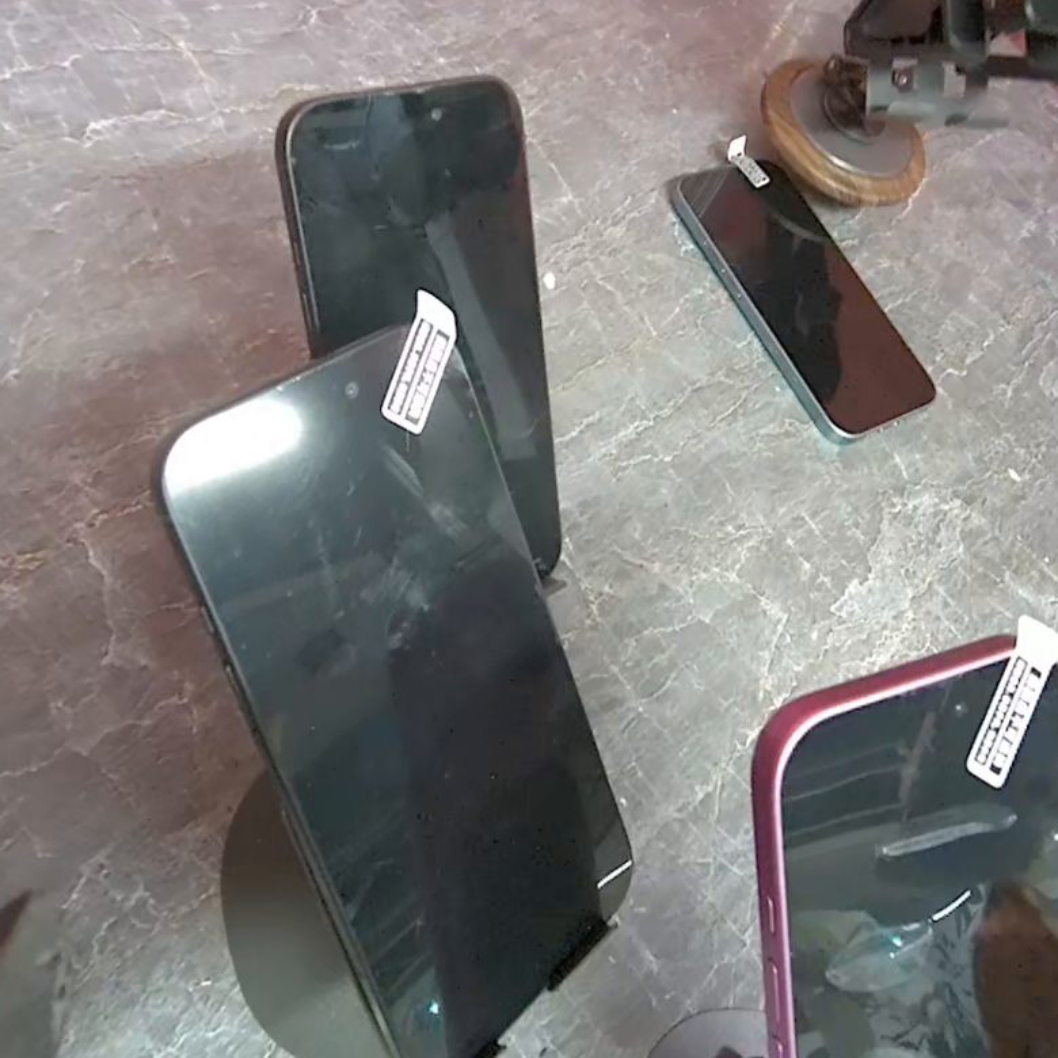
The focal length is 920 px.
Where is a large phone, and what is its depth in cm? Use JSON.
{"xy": [337, 502], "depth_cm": 18.6}
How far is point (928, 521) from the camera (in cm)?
39.8
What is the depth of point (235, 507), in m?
0.174
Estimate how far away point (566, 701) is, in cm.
22.2
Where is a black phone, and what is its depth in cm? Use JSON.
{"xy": [834, 343], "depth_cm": 42.5}
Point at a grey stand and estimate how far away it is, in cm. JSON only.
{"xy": [292, 966], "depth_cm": 24.8}
